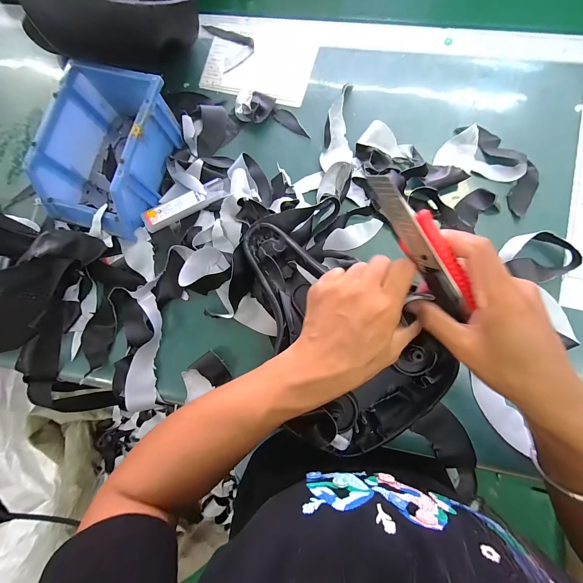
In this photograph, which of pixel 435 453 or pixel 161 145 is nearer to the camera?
pixel 435 453

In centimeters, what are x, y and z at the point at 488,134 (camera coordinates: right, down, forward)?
(24.5, -19.6, 34.6)

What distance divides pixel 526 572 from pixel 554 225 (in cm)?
33.8

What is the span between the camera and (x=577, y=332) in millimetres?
305

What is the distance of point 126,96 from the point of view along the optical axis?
15.38 inches

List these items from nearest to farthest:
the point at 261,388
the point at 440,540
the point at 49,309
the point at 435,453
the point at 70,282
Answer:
1. the point at 440,540
2. the point at 261,388
3. the point at 435,453
4. the point at 49,309
5. the point at 70,282

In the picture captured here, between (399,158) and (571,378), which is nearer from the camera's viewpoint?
(571,378)

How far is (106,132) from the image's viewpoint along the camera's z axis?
1.264ft

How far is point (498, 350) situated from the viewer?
0.570 feet

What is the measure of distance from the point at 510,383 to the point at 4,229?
49.9 cm

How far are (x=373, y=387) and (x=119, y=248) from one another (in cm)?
34.4

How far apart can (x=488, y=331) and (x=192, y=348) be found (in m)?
0.296

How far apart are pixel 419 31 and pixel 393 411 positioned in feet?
1.603

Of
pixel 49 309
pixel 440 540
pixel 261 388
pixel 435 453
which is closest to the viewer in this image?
pixel 440 540

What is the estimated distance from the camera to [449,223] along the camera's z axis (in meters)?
0.330

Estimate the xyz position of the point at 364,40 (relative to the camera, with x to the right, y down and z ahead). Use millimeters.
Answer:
(102, -350, 386)

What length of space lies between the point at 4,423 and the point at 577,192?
1.284 metres

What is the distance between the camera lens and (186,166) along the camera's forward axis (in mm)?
355

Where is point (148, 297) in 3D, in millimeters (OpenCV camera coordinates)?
(-174, 7, 339)

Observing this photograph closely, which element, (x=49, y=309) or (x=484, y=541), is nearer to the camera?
(x=484, y=541)

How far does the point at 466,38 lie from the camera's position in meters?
0.370

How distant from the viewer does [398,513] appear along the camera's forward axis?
6.67 inches

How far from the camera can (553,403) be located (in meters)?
0.170
